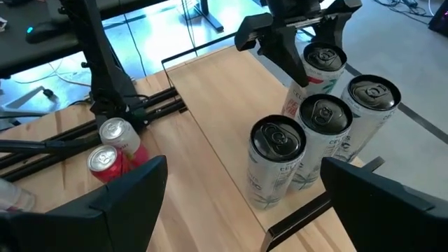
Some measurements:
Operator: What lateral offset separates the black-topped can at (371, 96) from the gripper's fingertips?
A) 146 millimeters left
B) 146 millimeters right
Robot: B
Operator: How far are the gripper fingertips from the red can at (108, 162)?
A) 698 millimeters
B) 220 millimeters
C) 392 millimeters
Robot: C
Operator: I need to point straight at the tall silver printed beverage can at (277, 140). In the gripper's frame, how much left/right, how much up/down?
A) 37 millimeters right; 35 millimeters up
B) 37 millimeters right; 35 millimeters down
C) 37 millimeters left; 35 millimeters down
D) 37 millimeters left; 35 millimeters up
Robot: B
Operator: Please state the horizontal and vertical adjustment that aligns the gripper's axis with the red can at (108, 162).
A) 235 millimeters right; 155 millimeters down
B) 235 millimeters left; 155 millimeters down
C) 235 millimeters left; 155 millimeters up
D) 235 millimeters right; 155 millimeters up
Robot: B
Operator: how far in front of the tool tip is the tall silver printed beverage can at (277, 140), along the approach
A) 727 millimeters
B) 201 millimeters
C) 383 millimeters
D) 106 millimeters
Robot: D
